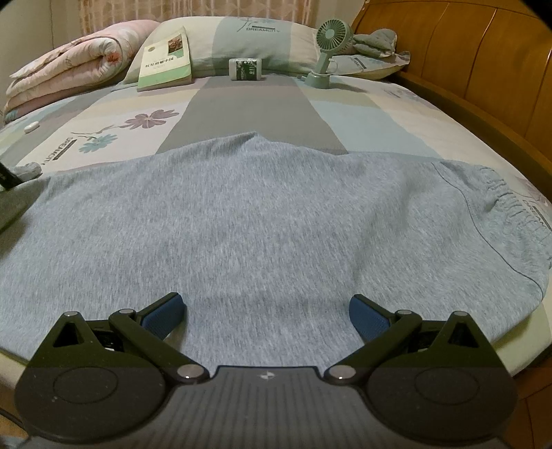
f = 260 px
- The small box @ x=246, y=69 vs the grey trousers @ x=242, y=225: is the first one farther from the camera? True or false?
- True.
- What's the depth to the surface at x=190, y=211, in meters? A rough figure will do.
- Roughly 0.20 meters.
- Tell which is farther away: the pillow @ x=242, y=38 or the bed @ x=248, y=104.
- That's the pillow.
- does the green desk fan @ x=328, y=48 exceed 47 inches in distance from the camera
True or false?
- False.
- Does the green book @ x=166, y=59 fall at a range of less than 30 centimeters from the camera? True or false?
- False.
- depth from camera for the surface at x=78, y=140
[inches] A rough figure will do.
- Estimated at 14 inches.
